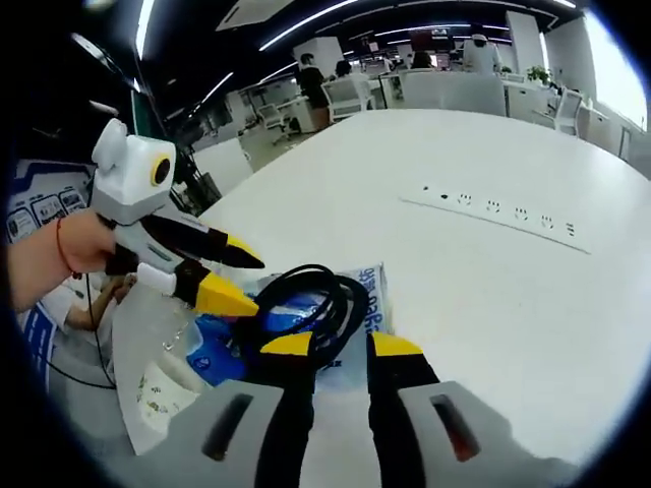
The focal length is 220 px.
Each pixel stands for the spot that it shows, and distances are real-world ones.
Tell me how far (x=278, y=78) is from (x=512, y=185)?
5.79 m

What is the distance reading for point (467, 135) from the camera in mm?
409

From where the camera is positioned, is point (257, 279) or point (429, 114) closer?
point (257, 279)

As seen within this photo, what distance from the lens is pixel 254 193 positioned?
460 millimetres

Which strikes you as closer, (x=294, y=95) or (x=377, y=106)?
(x=377, y=106)

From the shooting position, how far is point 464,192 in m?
0.26

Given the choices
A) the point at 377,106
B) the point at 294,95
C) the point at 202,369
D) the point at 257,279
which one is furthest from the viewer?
the point at 294,95

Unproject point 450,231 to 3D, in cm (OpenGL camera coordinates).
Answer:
(12.9, 0.6, -22.2)

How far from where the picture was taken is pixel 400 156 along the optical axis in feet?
1.30

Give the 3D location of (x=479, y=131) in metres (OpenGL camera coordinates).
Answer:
(0.370, 0.272, -0.417)

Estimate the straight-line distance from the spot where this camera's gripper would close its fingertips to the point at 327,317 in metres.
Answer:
0.03

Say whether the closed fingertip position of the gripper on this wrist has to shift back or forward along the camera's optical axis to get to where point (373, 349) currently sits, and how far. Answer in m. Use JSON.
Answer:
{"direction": "back", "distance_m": 0.036}

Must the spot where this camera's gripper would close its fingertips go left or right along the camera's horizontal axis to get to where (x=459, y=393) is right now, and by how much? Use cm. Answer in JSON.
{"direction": "right", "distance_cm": 3.0}

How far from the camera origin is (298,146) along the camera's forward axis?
2.123 feet

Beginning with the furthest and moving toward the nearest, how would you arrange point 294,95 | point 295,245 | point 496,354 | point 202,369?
1. point 294,95
2. point 295,245
3. point 202,369
4. point 496,354

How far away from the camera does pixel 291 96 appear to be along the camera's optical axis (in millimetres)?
4496

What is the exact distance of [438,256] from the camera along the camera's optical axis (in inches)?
7.98

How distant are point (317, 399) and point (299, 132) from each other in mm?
4646

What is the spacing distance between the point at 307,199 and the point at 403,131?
35.1 centimetres

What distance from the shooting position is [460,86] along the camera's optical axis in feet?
1.99

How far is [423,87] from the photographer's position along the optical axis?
2.309ft

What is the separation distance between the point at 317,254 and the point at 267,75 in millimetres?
5762

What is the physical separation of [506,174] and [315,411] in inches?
16.07

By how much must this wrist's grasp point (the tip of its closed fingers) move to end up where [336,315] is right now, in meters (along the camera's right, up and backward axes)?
(-0.012, -0.002, -0.021)

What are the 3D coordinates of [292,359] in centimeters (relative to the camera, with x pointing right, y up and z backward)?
(-1.8, -5.0, -7.6)

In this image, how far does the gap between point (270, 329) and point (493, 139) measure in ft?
1.85

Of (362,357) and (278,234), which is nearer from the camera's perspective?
(362,357)
